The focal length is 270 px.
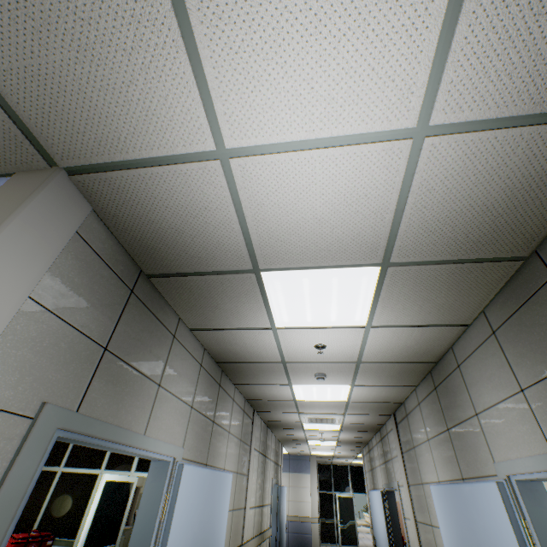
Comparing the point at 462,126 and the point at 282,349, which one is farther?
the point at 282,349

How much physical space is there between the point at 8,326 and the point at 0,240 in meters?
0.41

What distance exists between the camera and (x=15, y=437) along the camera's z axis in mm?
1313

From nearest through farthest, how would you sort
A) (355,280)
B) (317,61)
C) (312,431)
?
1. (317,61)
2. (355,280)
3. (312,431)

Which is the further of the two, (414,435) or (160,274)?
(414,435)

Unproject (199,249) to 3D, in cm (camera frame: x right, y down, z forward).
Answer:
(-56, -18, 208)

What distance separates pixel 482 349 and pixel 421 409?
2.12 meters

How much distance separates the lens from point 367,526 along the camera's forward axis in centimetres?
2330

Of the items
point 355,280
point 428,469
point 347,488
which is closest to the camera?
point 355,280

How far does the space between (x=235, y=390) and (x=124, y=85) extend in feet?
15.2

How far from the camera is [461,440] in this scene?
3.06m

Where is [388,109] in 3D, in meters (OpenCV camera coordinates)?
(0.53, -0.76, 1.26)

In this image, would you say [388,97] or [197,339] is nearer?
[388,97]

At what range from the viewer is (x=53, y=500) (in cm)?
567

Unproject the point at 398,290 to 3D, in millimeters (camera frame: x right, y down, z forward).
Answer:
(1074, 143, 2346)

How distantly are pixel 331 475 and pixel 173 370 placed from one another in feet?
53.1

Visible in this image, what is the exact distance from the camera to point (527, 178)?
58.6 inches

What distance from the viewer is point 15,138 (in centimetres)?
147

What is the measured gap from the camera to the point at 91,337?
1.78 m

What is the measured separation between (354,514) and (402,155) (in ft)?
59.0

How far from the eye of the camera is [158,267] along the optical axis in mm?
2281

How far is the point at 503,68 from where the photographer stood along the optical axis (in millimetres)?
1123

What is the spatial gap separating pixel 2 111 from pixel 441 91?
2091 mm
